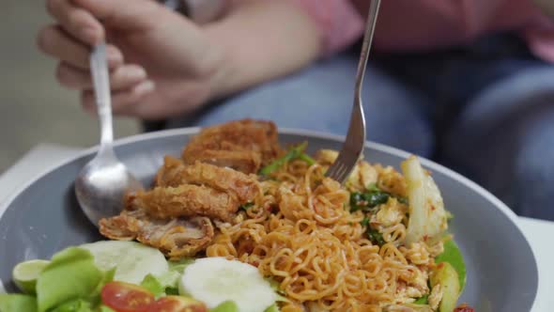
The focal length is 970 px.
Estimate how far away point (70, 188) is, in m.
0.680
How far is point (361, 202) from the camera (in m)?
0.673
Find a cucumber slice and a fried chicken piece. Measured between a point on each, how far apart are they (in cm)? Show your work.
Cucumber slice: at (128, 259), depth ≈ 60.3 cm
Fried chicken piece: at (161, 232), depth ≈ 63.1 cm
Difference across the image ≈ 2.3 cm
Depth difference = 63.1 - 60.3 = 2.8 cm
Distance = √(difference across the image² + depth difference²) = √(2.3² + 2.8²) = 3.6 cm
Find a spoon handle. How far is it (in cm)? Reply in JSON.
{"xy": [102, 92], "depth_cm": 72.7}
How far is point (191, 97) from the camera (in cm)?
91.4
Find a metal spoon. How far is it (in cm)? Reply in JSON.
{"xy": [105, 163], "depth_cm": 69.1}
